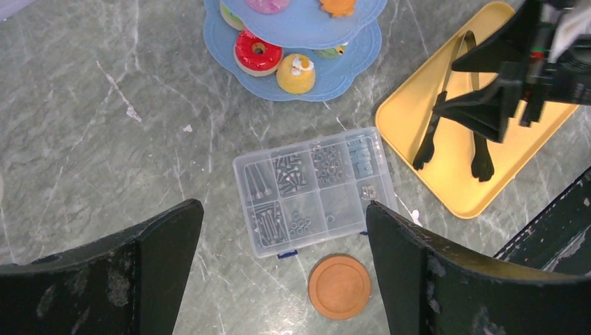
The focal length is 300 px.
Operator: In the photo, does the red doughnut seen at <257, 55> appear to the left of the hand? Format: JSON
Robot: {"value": true}
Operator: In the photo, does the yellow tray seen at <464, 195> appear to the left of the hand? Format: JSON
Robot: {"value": false}
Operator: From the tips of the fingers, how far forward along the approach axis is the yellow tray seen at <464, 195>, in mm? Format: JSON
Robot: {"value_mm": 181}
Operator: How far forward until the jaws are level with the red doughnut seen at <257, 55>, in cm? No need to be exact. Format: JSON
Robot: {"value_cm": 29}
